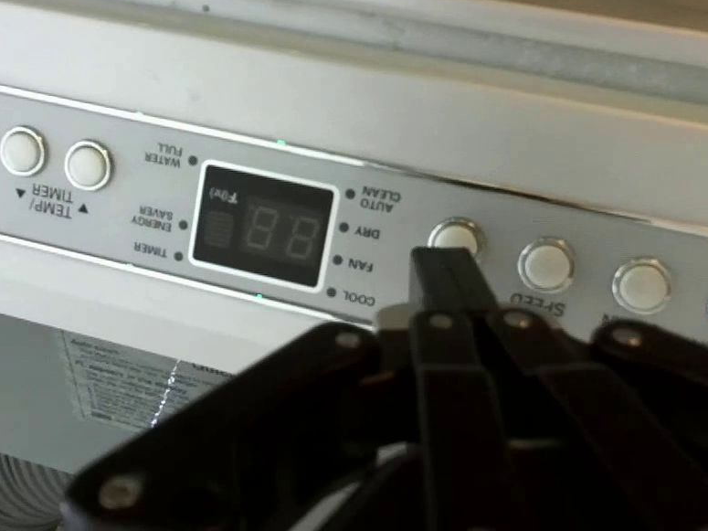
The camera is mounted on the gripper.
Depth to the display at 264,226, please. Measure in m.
It's 0.202 m away.
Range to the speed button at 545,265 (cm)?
About 18.8 cm.
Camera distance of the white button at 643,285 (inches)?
Close to 7.3 in.
